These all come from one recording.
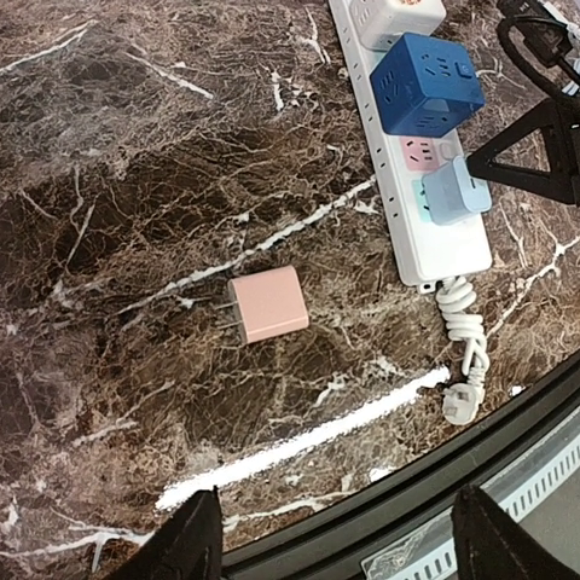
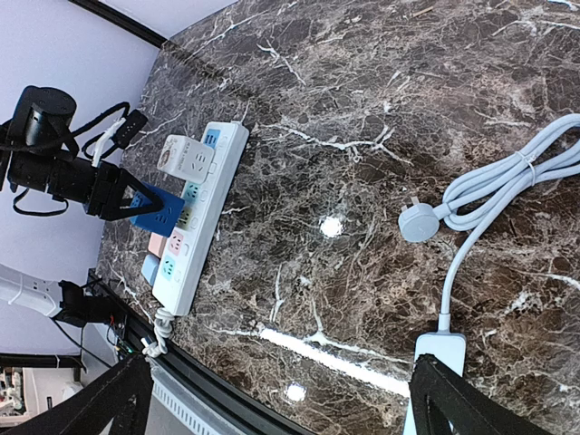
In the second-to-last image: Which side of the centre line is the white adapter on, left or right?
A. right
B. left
A. right
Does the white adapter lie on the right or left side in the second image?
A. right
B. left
B. left
